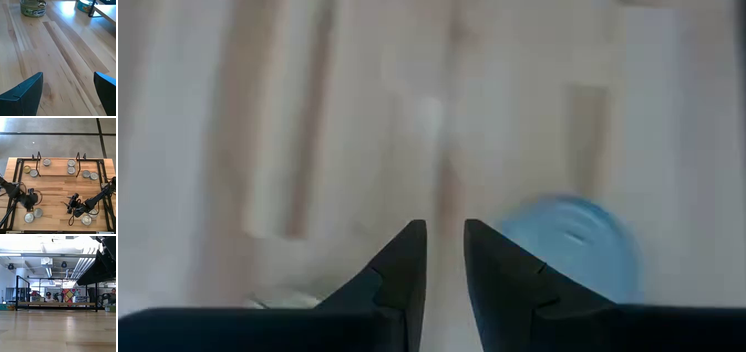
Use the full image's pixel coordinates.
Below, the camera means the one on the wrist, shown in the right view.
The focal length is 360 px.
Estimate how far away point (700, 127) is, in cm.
26.3
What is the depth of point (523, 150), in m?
0.261
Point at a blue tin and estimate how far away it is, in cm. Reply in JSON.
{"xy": [569, 243], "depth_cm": 25.1}
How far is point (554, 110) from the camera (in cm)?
26.5
